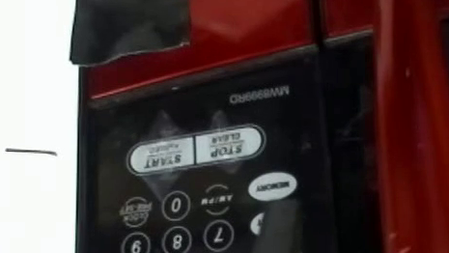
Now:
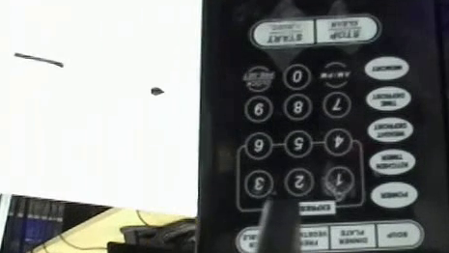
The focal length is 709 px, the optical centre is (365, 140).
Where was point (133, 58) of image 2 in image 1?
hidden
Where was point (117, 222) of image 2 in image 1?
out of view
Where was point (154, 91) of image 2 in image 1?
hidden
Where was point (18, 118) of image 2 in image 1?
[39, 200]
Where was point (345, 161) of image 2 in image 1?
out of view
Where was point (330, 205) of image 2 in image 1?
out of view
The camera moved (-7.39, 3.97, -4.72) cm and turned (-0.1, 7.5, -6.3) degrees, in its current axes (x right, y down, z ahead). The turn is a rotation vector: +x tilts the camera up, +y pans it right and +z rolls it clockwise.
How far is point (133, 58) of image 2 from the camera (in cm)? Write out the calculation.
In image 1: hidden, so can't triangulate
Depth ≈ 56.9 cm
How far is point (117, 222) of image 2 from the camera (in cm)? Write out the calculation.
In image 1: out of view, so can't triangulate
Depth ≈ 270.4 cm
